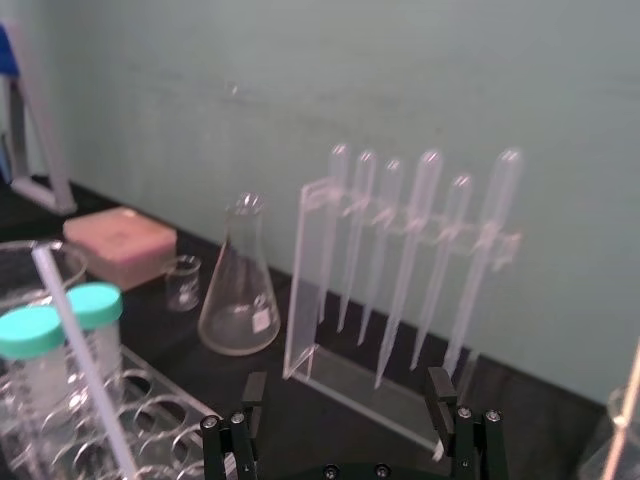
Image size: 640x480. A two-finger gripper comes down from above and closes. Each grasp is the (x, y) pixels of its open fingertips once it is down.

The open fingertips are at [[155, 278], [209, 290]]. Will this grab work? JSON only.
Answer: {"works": true}

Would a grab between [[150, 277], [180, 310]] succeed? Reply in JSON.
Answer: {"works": false, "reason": "slips"}

